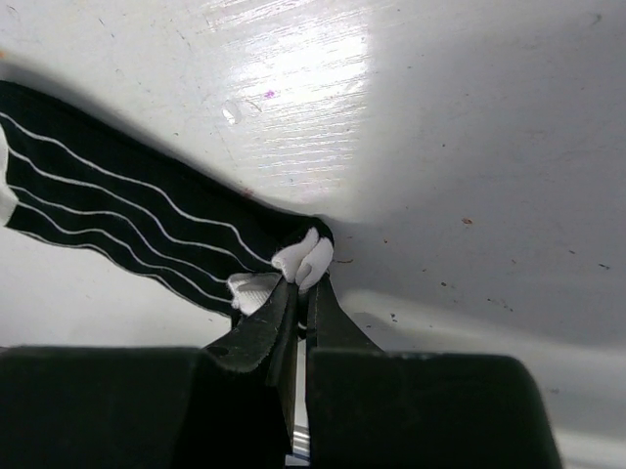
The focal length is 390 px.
At which pixel can you see the counter, and how far away, in cm?

(460, 147), 9.7 cm

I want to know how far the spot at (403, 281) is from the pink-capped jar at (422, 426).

No pink-capped jar in view, so I can't say.

